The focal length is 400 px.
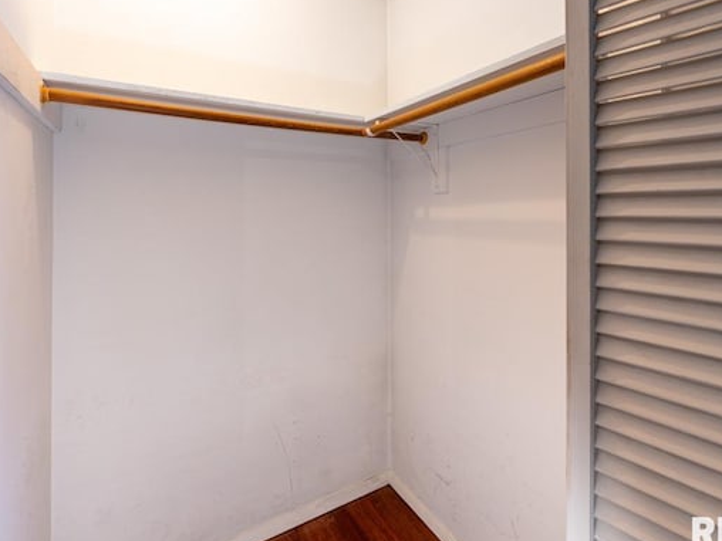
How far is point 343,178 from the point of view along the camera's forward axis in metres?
2.02

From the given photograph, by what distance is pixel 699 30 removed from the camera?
0.50 meters

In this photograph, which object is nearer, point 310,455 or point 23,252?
point 23,252

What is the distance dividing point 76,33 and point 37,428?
4.43ft

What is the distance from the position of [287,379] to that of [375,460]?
725mm

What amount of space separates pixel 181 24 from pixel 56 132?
636 mm

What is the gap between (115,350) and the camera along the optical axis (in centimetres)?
160

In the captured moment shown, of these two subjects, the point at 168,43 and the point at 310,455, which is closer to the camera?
the point at 168,43

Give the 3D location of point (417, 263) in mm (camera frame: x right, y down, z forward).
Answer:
(280, -37, 1990)

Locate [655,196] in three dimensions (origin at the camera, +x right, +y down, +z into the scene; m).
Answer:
(0.43, -0.11, 0.57)

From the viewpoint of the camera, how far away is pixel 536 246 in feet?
4.54

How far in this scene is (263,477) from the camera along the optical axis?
1.94 m

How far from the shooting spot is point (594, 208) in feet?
2.06

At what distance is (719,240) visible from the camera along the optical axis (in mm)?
511

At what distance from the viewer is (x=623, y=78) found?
0.59 metres

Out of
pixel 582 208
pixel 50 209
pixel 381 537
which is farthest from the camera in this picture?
pixel 381 537

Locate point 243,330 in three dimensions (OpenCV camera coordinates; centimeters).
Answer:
(-53, 27, 185)

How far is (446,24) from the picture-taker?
1.70 meters

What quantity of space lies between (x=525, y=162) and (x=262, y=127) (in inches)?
40.8

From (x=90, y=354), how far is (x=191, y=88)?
1.11 m

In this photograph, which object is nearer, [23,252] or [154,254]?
[23,252]

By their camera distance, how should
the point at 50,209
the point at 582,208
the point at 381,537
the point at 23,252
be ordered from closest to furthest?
1. the point at 582,208
2. the point at 23,252
3. the point at 50,209
4. the point at 381,537

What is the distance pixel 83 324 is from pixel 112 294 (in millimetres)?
141
